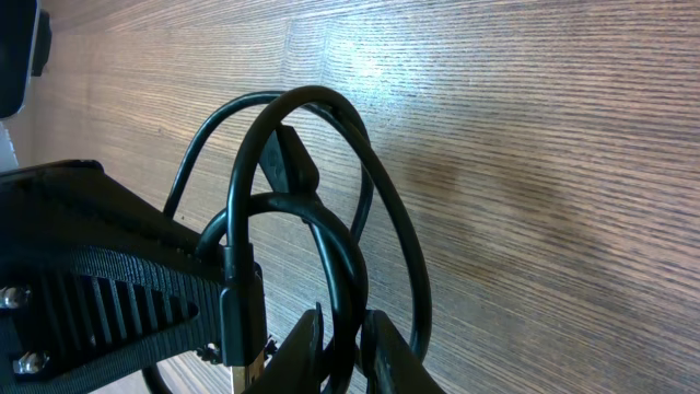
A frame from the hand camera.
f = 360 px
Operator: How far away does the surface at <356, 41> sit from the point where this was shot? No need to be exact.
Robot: 21 cm
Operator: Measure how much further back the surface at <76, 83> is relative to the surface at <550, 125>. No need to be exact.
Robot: 33 cm
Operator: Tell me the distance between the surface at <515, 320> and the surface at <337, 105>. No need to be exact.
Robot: 12 cm
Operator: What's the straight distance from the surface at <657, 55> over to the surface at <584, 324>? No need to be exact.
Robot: 11 cm
